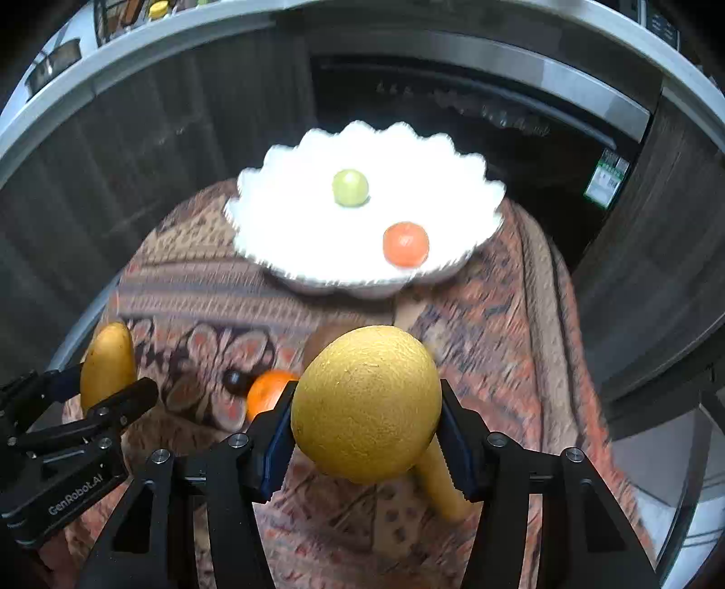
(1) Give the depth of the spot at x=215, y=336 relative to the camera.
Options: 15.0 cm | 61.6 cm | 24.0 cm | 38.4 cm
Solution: 24.0 cm
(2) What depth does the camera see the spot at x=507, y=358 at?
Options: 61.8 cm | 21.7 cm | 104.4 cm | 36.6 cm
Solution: 21.7 cm
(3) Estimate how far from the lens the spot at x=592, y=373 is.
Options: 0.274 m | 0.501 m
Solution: 0.501 m
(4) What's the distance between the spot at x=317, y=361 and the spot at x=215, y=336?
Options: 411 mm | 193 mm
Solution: 193 mm
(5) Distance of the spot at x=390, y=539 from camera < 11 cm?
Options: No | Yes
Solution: No
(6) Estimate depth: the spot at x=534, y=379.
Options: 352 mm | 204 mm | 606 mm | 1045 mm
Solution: 204 mm
